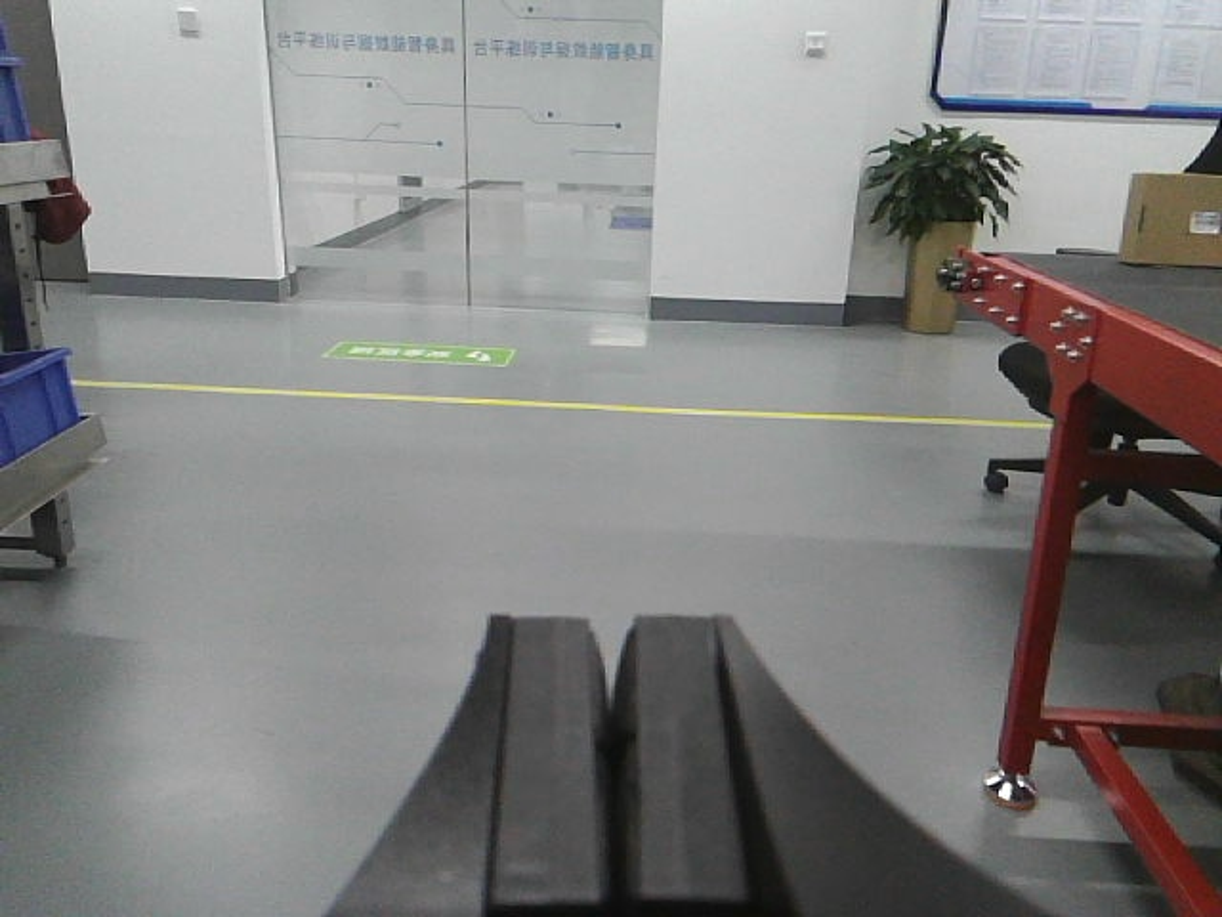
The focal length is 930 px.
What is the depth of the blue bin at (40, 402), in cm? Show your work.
Actual size ≈ 17.2 cm
Opposite edges: (40, 352), (40, 444)
Size in pixels = 444 - 352 = 92 px
Distance from the camera = focal length · actual size / size in pixels = 930 · 17.2 / 92 = 173.9 cm
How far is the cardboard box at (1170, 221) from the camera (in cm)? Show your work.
Actual size ≈ 15.0 cm
Opposite edges: (1170, 174), (1170, 264)
Size in pixels = 264 - 174 = 90 px
Distance from the camera = focal length · actual size / size in pixels = 930 · 15.0 / 90 = 155.0 cm
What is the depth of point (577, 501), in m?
2.50
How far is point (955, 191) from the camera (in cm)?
424.3
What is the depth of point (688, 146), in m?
4.42
